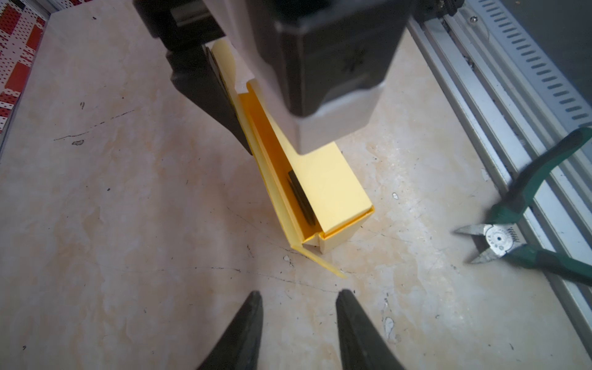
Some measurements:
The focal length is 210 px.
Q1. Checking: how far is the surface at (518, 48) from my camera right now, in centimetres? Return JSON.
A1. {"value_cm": 28.4}

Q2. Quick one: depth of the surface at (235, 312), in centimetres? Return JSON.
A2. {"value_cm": 22.6}

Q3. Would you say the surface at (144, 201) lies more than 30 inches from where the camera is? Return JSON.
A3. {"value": false}

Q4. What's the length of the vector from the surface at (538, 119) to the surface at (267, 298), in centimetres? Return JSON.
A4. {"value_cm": 37.0}

